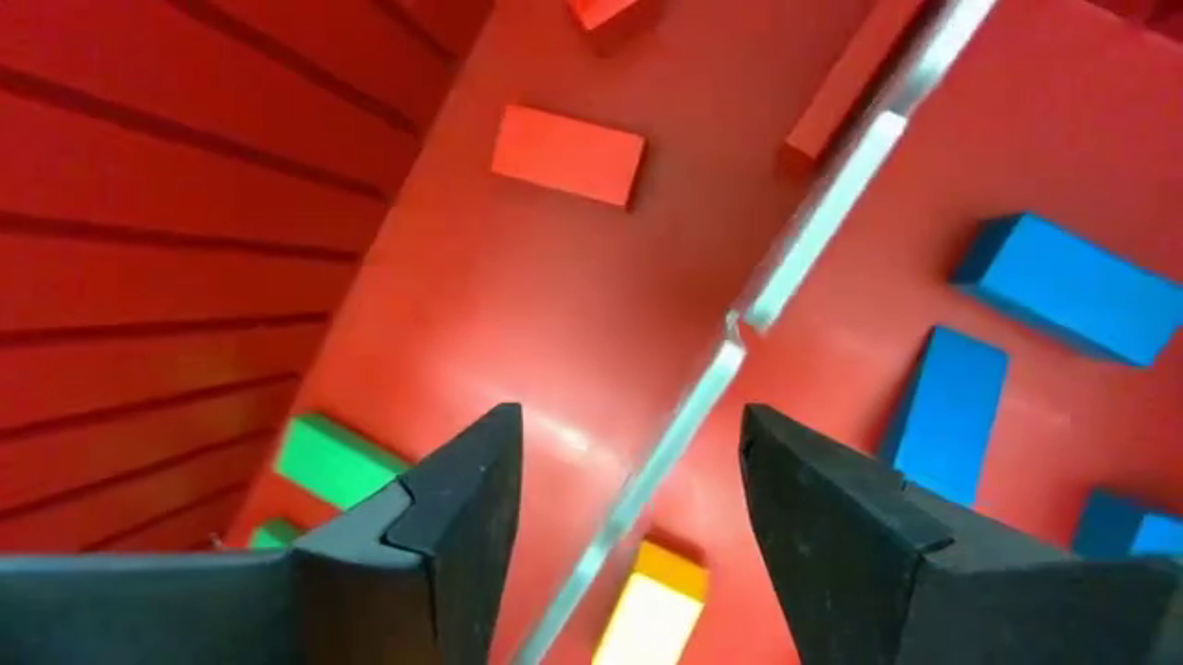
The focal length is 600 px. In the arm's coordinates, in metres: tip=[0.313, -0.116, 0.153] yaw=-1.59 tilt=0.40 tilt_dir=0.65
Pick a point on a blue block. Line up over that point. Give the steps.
Blue block: at (947, 411)
Where the gripper would land: (644, 430)
Gap right in the image ~ 0.092 m
Gap up in the image ~ -0.017 m (measured parallel to the ground, though from here the point appears above the landing spot)
Image right, in the arm's axes = (cos(yaw), sin(yaw)) = (cos(-1.59), sin(-1.59)) = (-0.019, -1.000)
Image up, in the arm's axes = (-sin(yaw), cos(yaw)) = (1.000, -0.019)
Move = gap right * image right + gap up * image up = 0.092 * (-0.019, -1.000) + (-0.017) * (1.000, -0.019) = (-0.019, -0.092) m
New position = tip + move = (0.313, -0.116) + (-0.019, -0.092) = (0.294, -0.208) m
Length of the move = sqrt((-0.019)**2 + (-0.092)**2) = 0.094 m
Lined up already (within 0.02 m)? 0.094 >= 0.02, so no
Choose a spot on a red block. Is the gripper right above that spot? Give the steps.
Red block: at (568, 152)
Where the gripper would land: (644, 430)
Gap right in the image ~ -0.055 m
Gap up in the image ~ 0.086 m
Image right, in the arm's axes = (cos(yaw), sin(yaw)) = (cos(-1.59), sin(-1.59)) = (-0.019, -1.000)
Image up, in the arm's axes = (-sin(yaw), cos(yaw)) = (1.000, -0.019)
Move = gap right * image right + gap up * image up = -0.055 * (-0.019, -1.000) + 0.086 * (1.000, -0.019) = (0.087, 0.053) m
New position = tip + move = (0.313, -0.116) + (0.087, 0.053) = (0.400, -0.063) m
Length of the move = sqrt(0.087**2 + 0.053**2) = 0.102 m
Lined up (within 0.02 m)? 0.102 >= 0.02, so no
